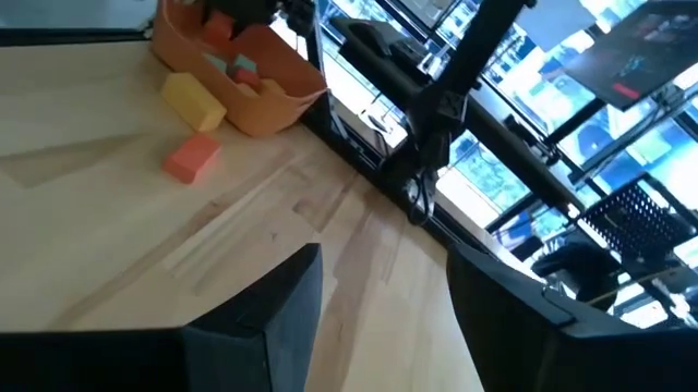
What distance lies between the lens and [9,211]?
223 millimetres

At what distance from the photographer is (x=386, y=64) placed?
88.0 cm

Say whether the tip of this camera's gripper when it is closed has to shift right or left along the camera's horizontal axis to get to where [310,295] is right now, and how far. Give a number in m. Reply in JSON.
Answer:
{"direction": "left", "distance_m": 0.022}

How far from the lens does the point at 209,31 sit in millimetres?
478

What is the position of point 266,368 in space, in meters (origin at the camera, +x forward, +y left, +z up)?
(0.060, 0.015, -0.029)

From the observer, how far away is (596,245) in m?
2.100

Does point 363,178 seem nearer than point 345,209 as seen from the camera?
No

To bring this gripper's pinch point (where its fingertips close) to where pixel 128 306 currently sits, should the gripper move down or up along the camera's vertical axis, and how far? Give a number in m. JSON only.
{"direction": "down", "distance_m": 0.053}

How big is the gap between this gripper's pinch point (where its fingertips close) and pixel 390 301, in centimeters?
31.1

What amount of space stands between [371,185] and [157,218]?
328 millimetres

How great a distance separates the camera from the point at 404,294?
427 millimetres

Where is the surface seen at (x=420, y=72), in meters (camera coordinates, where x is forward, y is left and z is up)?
(0.919, -0.164, 0.323)

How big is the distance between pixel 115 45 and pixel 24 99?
144 mm

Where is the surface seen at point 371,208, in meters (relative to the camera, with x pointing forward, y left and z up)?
(0.510, -0.021, -0.016)

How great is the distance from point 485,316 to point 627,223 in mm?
2360

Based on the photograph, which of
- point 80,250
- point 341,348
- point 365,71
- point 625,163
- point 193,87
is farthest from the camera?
point 625,163

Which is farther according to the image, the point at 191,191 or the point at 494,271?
the point at 191,191

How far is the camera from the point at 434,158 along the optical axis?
0.512 meters

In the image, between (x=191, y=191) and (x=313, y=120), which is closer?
(x=191, y=191)

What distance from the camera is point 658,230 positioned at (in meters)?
1.897

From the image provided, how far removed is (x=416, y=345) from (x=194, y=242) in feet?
0.813

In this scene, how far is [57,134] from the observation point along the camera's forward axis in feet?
0.911

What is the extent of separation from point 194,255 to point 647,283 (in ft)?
8.644

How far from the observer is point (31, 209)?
23.1 cm

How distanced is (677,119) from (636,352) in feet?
13.565

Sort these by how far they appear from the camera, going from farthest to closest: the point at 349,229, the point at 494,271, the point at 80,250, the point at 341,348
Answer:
the point at 349,229, the point at 341,348, the point at 80,250, the point at 494,271

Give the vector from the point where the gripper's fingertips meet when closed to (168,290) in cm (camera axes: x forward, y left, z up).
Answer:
(14.5, 14.6, -4.8)
